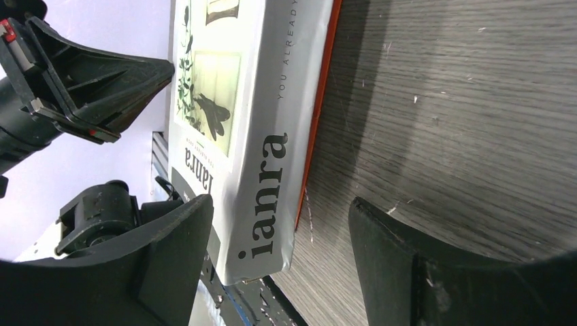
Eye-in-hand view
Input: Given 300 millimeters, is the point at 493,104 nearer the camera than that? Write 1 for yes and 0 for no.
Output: 1
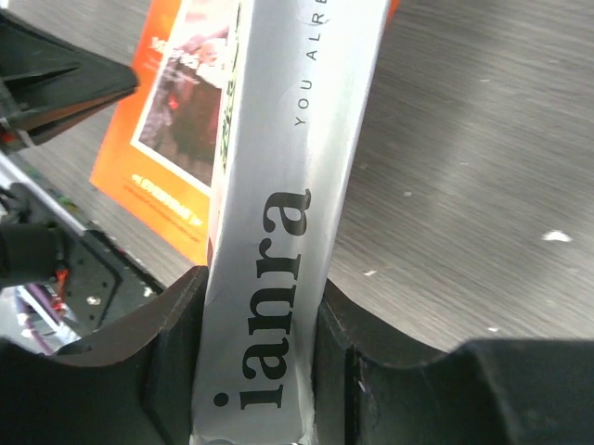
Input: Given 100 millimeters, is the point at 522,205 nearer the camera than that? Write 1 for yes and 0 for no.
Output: 0
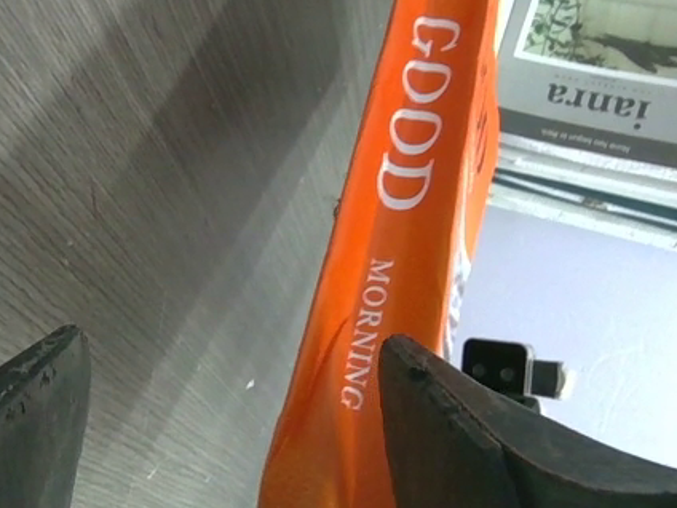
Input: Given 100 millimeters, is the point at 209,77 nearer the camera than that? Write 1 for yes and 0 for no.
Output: 0
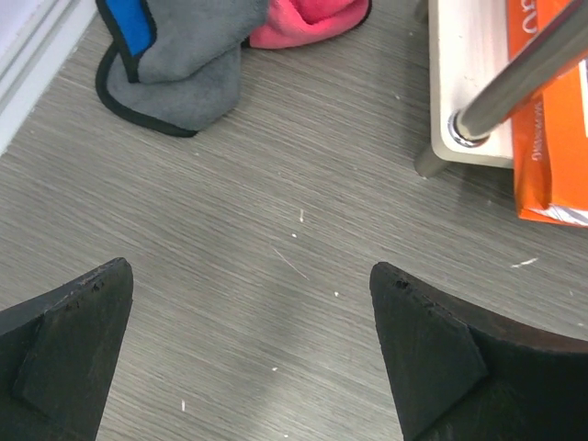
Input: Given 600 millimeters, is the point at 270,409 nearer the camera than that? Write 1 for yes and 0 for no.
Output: 1
